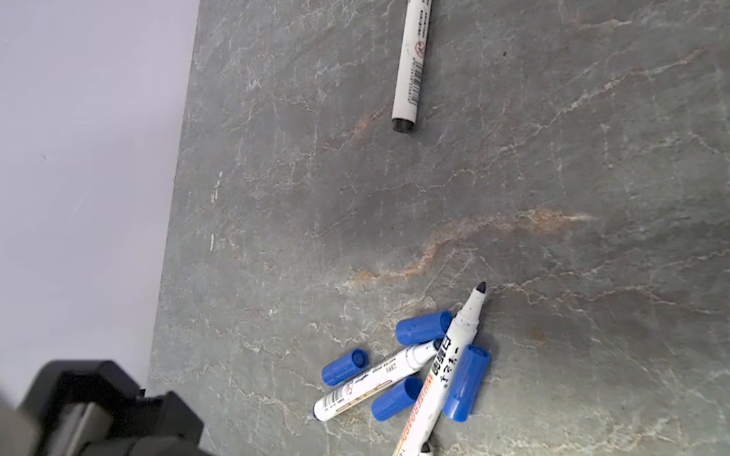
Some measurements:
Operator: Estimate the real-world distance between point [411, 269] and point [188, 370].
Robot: 376 mm
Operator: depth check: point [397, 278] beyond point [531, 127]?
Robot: yes
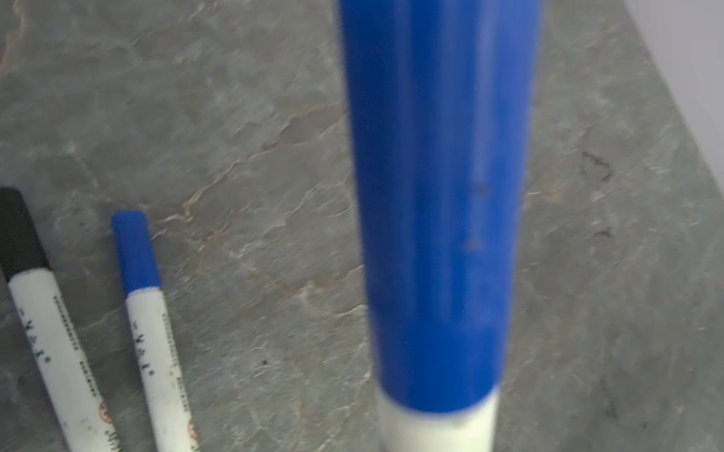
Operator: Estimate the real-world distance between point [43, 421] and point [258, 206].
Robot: 120 mm
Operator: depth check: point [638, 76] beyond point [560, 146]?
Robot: yes
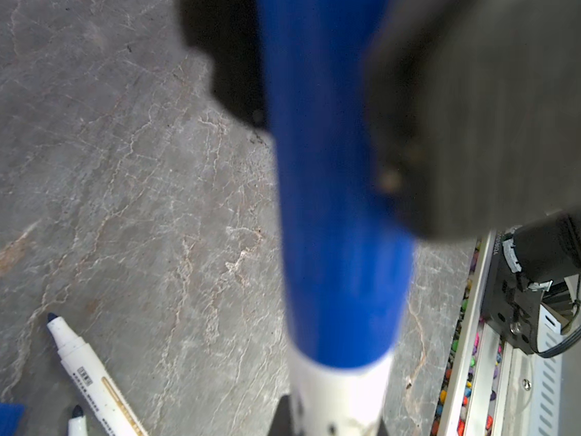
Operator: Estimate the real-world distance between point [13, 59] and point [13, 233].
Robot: 112 mm
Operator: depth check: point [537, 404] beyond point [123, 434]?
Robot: yes
